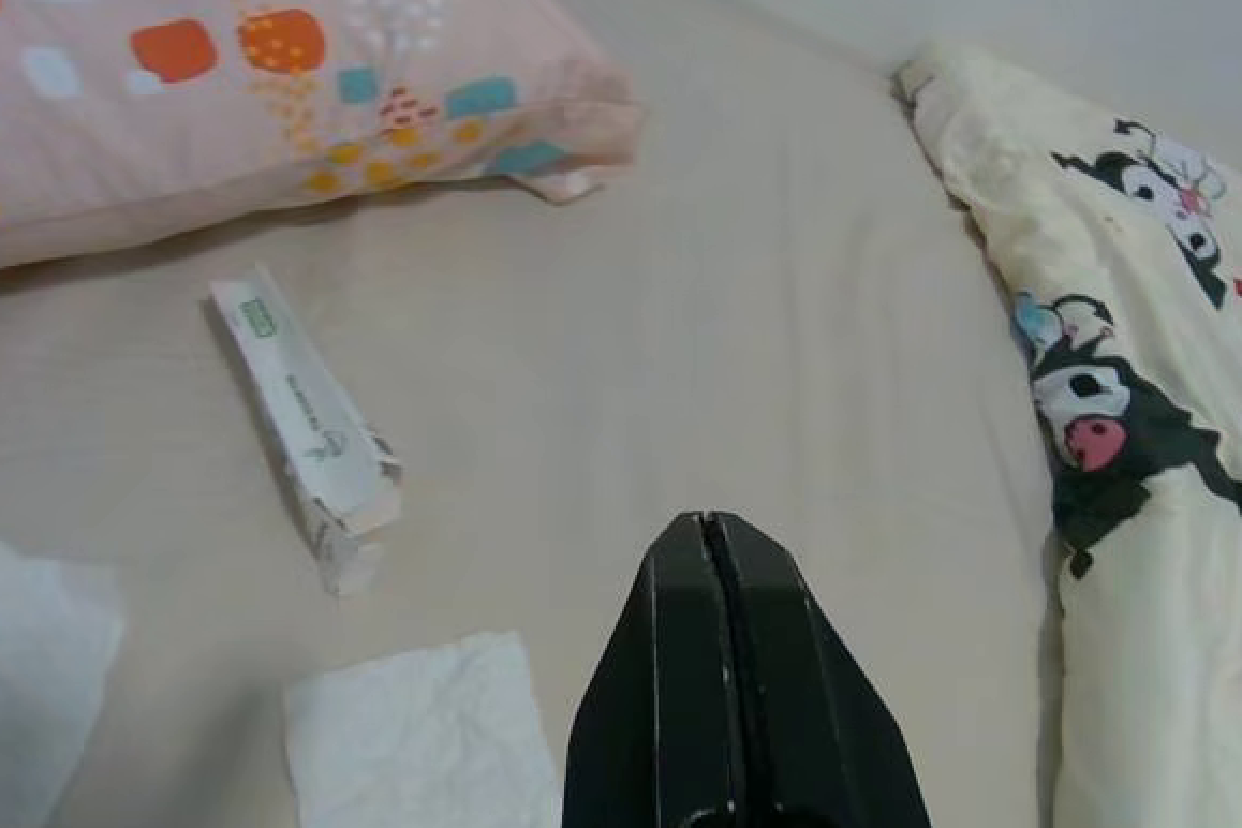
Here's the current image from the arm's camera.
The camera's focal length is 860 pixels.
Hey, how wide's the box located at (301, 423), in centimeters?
3.7cm
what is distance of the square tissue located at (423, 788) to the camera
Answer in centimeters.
32.2cm
